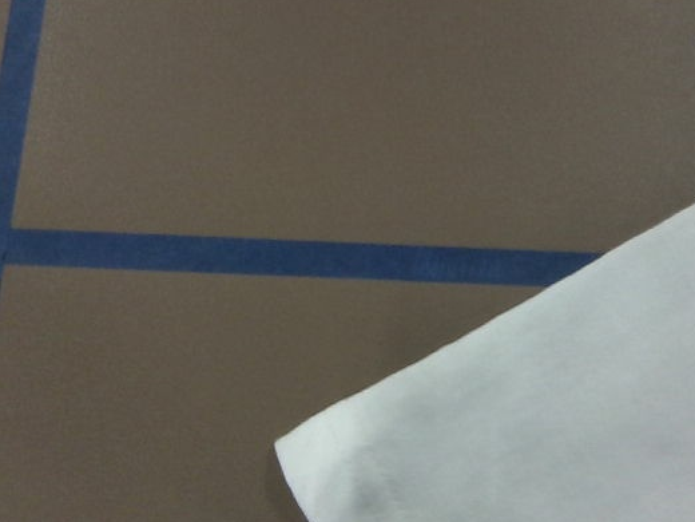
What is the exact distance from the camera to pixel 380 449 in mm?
158

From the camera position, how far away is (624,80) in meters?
0.176

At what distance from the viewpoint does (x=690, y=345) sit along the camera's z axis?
16.3cm

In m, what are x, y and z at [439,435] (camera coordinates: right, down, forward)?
(0.023, 0.044, 0.159)

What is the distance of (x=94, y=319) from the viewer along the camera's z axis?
6.53 inches

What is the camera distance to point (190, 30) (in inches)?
7.09

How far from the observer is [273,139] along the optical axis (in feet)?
0.571

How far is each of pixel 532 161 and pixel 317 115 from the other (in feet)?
0.203

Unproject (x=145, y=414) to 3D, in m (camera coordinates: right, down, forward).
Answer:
(-0.052, 0.039, 0.162)

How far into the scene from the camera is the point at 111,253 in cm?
16.9

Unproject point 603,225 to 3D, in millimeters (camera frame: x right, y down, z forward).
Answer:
(70, -10, 169)

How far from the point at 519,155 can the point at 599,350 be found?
5.7 cm

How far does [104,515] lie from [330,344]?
70 millimetres

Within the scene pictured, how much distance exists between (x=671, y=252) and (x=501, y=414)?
64mm

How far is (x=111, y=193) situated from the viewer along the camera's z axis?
17.2 centimetres

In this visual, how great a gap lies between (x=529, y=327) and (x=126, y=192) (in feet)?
0.378

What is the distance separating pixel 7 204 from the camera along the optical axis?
0.562 feet

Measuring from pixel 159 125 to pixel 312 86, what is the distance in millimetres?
44
